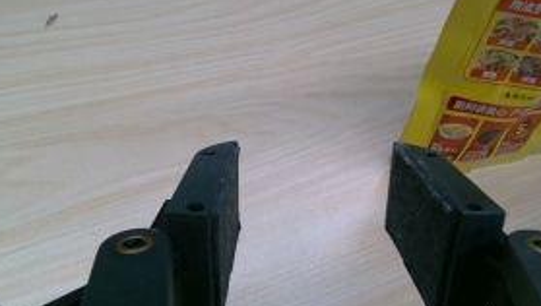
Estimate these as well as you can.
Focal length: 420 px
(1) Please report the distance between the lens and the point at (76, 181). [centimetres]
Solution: 19
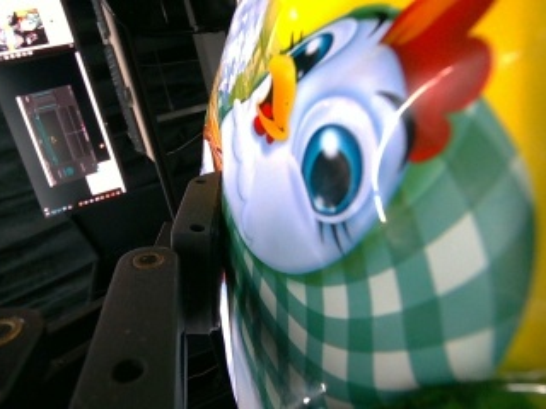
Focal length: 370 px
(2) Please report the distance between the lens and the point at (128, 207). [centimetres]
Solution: 190
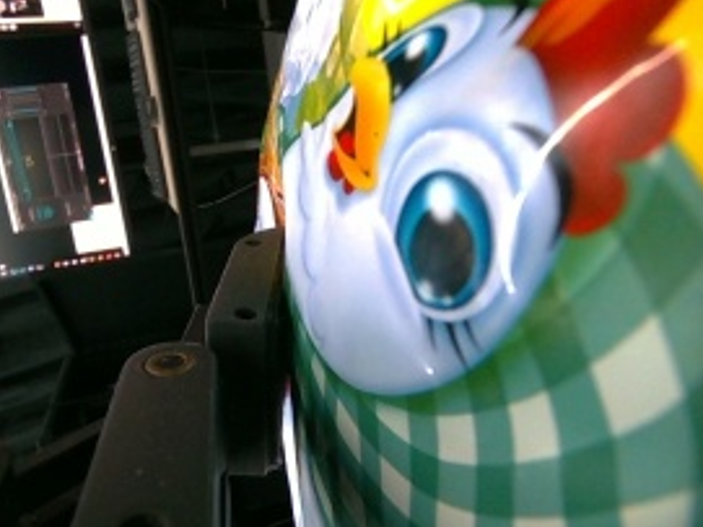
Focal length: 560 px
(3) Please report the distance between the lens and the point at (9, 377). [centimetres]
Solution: 211
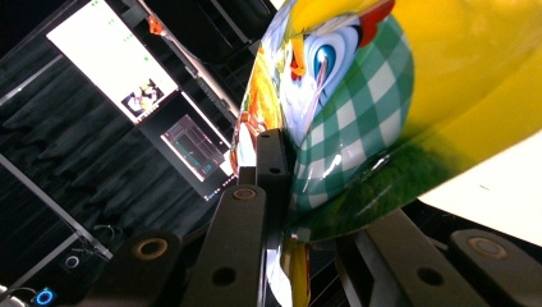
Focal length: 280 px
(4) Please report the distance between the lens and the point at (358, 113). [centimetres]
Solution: 6
